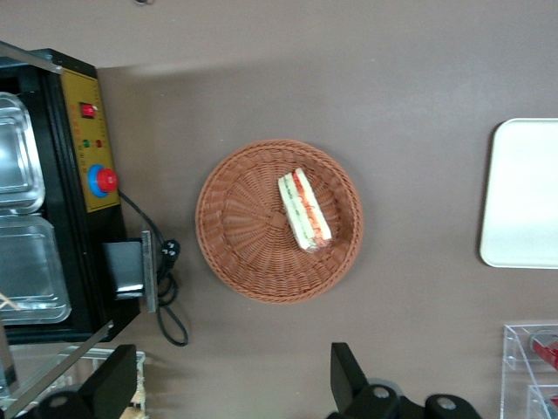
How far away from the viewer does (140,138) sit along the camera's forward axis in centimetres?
63.3

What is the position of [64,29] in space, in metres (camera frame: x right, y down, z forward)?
(-0.392, -0.335, 0.610)

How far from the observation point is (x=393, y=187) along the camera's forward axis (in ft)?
2.00

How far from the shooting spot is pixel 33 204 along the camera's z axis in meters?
0.55

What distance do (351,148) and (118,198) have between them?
44.6 cm

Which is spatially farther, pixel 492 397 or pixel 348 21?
pixel 492 397

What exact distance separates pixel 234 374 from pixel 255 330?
114 millimetres

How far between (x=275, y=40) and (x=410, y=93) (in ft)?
0.82

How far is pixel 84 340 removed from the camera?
57.3 cm

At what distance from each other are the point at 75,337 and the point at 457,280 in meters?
0.69

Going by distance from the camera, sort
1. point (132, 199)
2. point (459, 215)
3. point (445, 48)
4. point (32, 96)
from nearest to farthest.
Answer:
point (32, 96) < point (445, 48) < point (459, 215) < point (132, 199)

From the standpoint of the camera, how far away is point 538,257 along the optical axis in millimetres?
607

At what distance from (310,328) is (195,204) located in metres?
0.33

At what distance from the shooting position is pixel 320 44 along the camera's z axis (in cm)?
57.8

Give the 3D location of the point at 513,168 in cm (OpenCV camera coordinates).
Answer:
(40.3, -7.8, 58.4)

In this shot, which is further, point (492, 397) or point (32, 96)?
point (492, 397)

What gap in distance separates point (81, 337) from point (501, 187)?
2.535ft

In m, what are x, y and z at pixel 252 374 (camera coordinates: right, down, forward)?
(-0.061, 0.334, 0.703)

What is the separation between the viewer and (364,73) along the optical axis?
1.906 feet

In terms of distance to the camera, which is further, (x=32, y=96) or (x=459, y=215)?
(x=459, y=215)

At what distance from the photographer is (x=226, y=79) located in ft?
1.97

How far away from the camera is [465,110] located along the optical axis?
577 mm

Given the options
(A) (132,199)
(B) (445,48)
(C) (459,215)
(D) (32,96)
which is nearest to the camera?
(D) (32,96)
